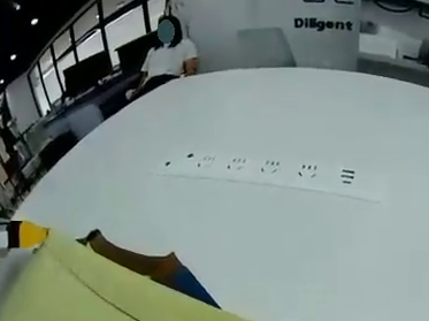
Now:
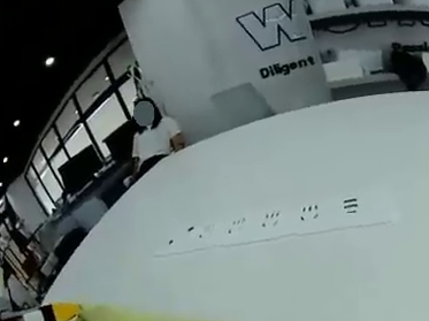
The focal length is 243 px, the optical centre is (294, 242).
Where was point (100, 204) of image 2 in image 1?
[97, 112]
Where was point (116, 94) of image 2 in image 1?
[143, 7]
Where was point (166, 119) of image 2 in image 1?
[186, 41]
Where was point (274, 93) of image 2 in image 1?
[301, 45]
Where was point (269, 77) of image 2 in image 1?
[302, 28]
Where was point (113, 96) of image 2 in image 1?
[139, 7]
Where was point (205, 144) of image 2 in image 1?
[219, 75]
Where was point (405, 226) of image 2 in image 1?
[391, 211]
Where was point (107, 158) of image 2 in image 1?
[115, 67]
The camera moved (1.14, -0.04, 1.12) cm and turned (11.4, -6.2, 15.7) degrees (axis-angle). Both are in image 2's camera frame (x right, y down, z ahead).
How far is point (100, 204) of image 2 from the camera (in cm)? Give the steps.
Same point in image 1: (97, 112)
Lens distortion: too large to triangulate
Estimated depth ≈ 145.9 cm
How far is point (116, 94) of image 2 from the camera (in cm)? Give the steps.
Same point in image 1: (143, 7)
Lens distortion: too large to triangulate
Estimated depth ≈ 226.4 cm
